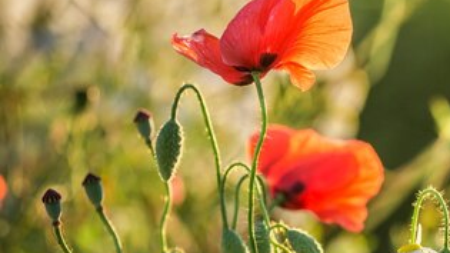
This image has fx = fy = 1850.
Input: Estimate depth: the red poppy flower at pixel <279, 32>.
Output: Around 23.9 inches.
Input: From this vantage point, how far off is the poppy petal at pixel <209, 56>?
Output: Around 24.4 inches.
